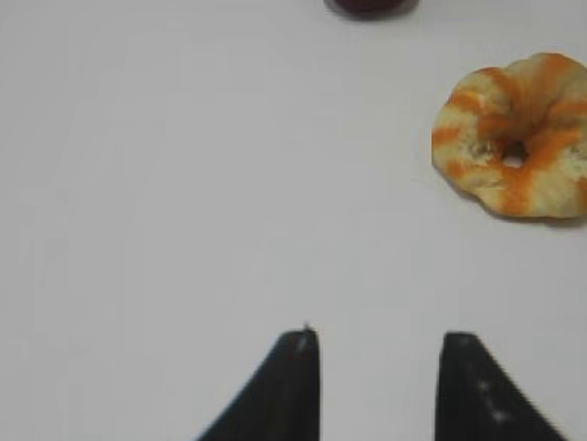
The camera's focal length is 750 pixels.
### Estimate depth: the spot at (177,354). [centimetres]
about 35.2cm

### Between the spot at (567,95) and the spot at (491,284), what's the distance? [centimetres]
about 11.7cm

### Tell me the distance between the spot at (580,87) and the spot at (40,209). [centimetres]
about 29.4cm

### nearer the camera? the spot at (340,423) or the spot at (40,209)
the spot at (340,423)

